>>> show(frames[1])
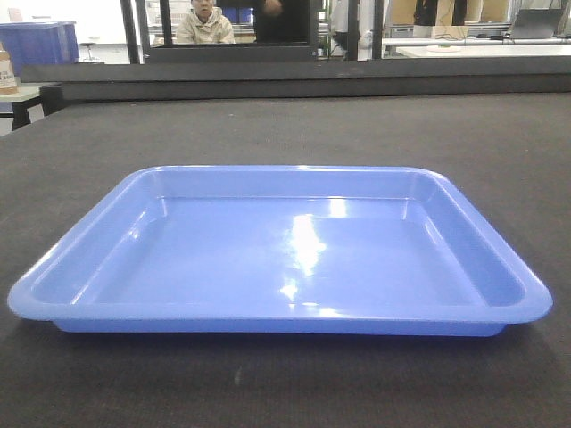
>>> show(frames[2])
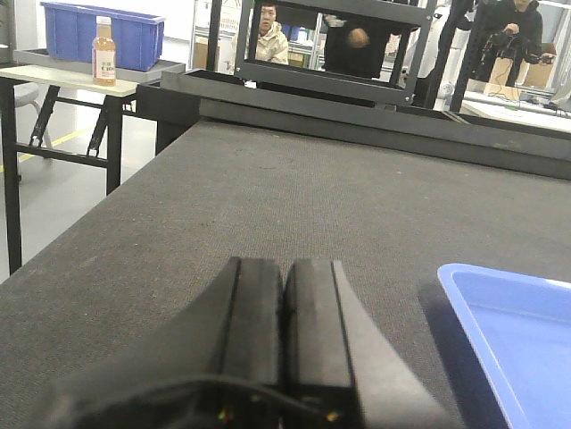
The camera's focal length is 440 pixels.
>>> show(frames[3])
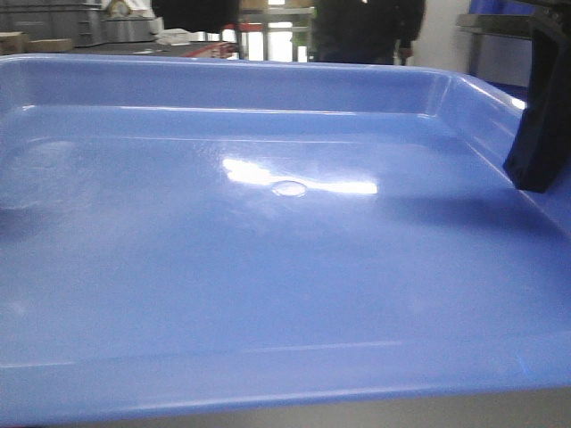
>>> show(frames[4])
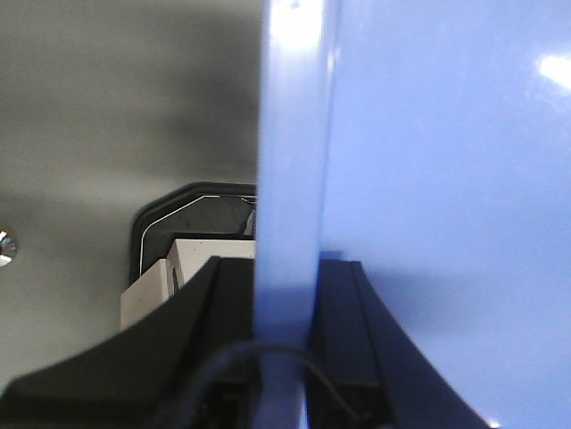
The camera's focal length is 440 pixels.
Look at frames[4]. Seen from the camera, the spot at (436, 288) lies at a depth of 15.3cm.
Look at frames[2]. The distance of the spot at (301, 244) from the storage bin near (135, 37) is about 120.8cm.
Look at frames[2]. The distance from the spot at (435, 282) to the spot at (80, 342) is 33.0cm.
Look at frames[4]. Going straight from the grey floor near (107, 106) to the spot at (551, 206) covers 92.5cm.
